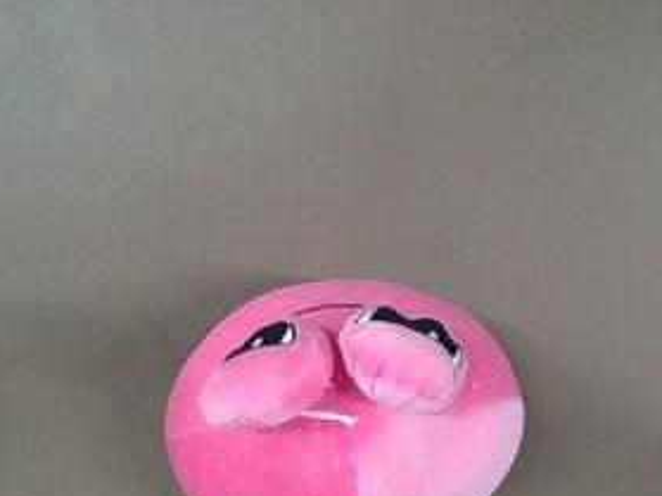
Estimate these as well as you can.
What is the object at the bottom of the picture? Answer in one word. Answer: Plush
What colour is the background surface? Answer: Greyish brown
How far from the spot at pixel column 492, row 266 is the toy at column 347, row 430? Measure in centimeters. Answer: About 18 cm.
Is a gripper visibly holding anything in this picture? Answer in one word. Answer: No
